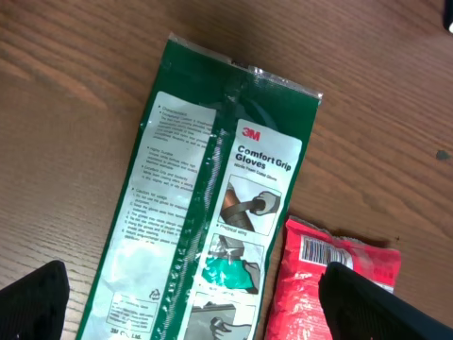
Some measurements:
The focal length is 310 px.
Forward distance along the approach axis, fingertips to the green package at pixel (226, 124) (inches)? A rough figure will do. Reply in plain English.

Roughly 7 inches ahead of the tips.

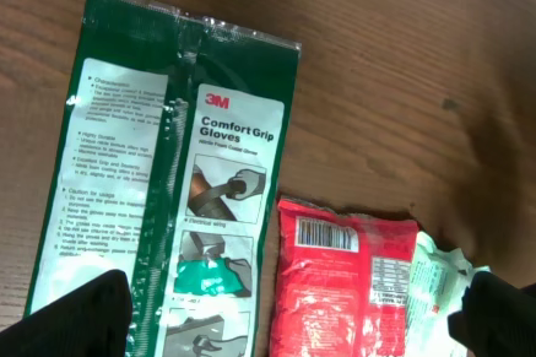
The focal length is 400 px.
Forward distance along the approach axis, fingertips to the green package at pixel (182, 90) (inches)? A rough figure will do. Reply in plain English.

Roughly 7 inches ahead of the tips.

